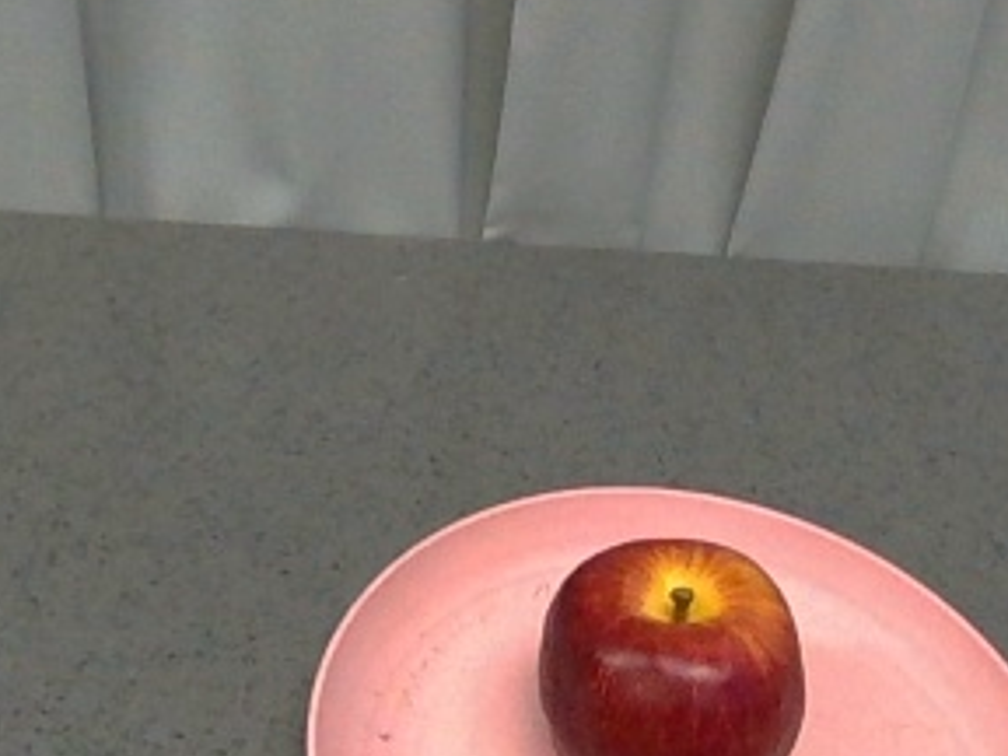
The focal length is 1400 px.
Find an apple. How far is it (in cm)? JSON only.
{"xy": [670, 635], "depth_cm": 38.7}
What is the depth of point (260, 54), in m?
0.681
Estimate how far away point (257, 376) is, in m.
0.613
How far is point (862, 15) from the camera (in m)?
0.645
